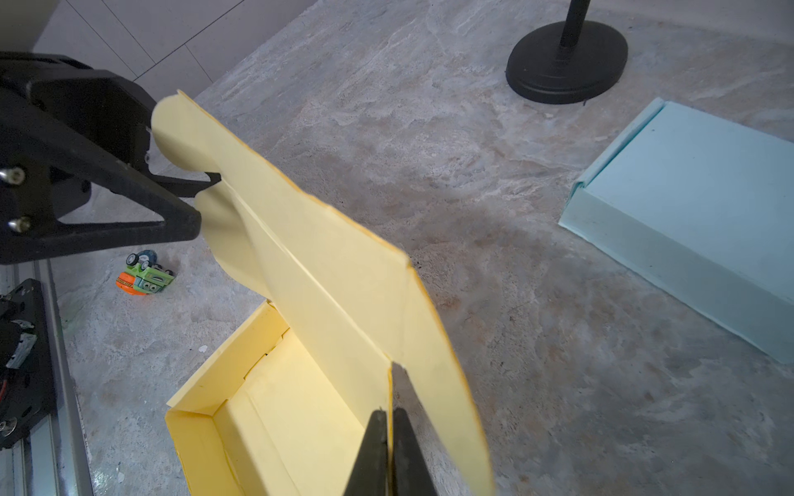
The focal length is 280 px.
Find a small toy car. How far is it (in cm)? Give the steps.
Position in the image: (144, 277)
Edge pixels: (126, 258), (157, 292)
Span in pixels = sqrt((157 - 126)**2 + (292 - 258)**2) = 46 px
Actual span ~ 4.8 cm
Distance = focal length * actual span / span in pixels = 280 * 4.8 / 46 = 29.2 cm
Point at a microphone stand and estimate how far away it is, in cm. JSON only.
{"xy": [567, 64], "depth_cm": 29.2}
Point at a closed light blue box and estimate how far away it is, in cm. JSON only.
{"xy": [687, 223], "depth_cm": 17.8}
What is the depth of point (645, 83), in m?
0.281
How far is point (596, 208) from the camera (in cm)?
20.6
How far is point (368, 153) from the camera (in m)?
0.334
